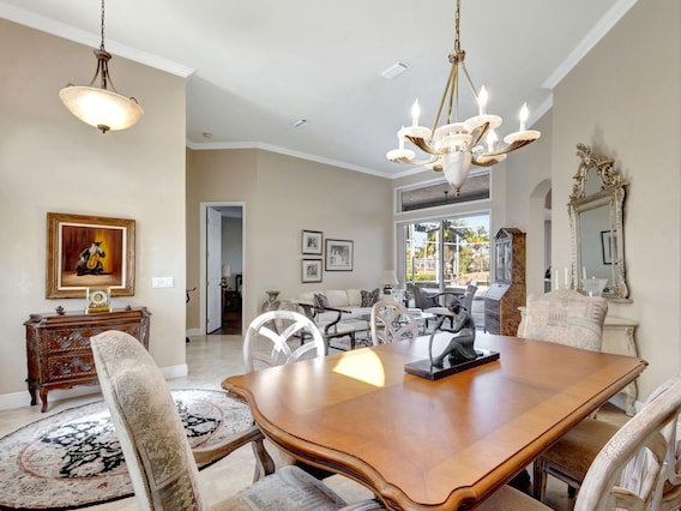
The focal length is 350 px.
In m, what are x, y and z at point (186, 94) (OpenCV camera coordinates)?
(-1.94, -2.04, 4.46)

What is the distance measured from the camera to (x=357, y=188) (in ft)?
24.7

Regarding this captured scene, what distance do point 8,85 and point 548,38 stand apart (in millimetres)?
4840

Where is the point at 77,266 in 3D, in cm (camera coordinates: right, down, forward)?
(-246, 11, 331)

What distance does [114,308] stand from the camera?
11.4 ft

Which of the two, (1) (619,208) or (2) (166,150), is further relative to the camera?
(2) (166,150)

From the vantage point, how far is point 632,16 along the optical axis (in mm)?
2763

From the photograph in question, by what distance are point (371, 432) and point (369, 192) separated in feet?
23.1

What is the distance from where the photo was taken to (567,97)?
3.68m

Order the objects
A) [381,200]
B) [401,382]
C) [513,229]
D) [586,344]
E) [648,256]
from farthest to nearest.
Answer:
[381,200] > [513,229] > [648,256] > [586,344] > [401,382]

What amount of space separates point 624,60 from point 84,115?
14.0 feet

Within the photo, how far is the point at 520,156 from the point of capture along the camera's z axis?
17.3ft

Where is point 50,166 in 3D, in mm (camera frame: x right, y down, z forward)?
(-2619, -808, 3214)

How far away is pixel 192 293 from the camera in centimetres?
614

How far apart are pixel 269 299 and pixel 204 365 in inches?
71.8

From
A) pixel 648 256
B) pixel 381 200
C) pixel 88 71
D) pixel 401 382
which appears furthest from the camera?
pixel 381 200

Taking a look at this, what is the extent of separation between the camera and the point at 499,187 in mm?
6029

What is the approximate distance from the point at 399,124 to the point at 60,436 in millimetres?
5115

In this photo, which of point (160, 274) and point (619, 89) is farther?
point (160, 274)

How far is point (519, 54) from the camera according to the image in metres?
3.46

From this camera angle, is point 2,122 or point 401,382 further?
point 2,122

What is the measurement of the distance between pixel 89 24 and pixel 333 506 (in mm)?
4233

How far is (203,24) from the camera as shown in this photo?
3.16m
